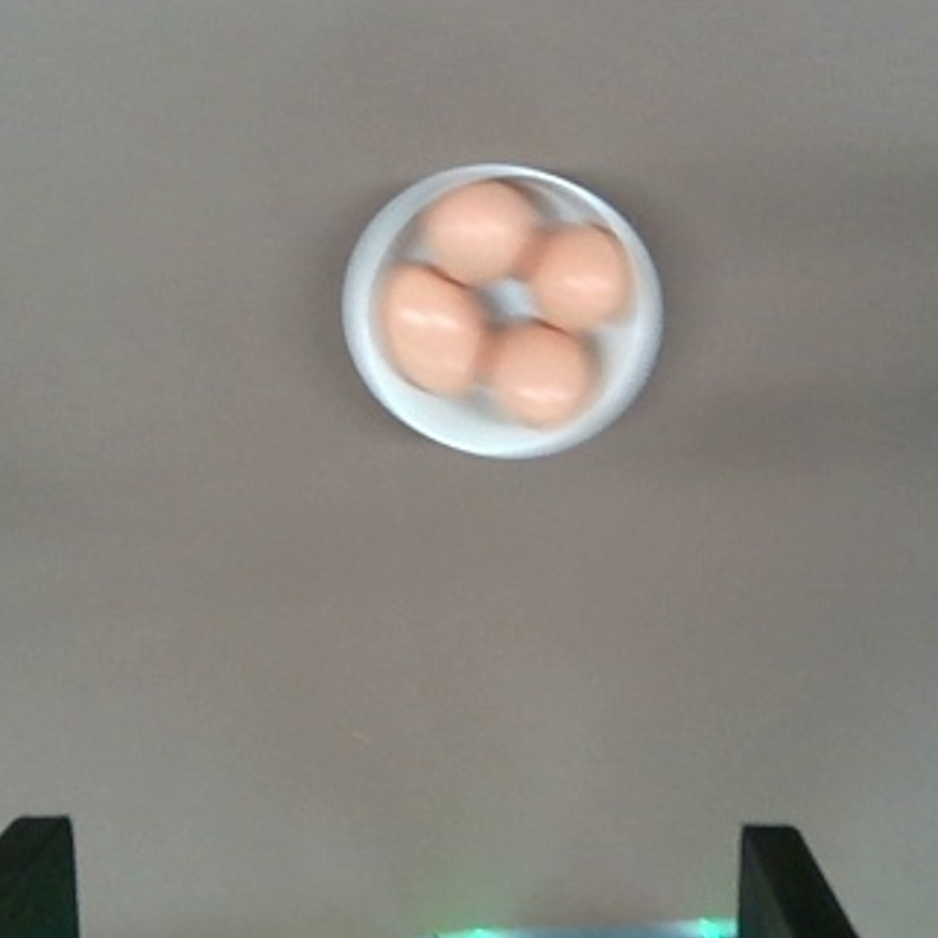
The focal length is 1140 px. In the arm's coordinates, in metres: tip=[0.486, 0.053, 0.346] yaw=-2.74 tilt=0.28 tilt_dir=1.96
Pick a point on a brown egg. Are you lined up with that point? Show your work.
Brown egg: at (431, 314)
Spot straight below the gripper: (458, 284)
Offset right in the image ≈ -0.011 m
Offset up in the image ≈ -0.011 m
Image right, in the arm's axes = (cos(yaw), sin(yaw)) = (cos(-2.74), sin(-2.74)) = (-0.920, -0.391)
Image up, in the arm's axes = (-sin(yaw), cos(yaw)) = (0.391, -0.920)
Move = offset right * image right + offset up * image up = -0.011 * (-0.920, -0.391) + (-0.011) * (0.391, -0.920) = (0.006, 0.014) m
Target = tip + move = (0.486, 0.053) + (0.006, 0.014) = (0.492, 0.067) m
Length of the move = sqrt(0.006^2 + 0.014^2) = 0.015 m
Lined up (within 0.02 m)? 0.015 < 0.02, so yes
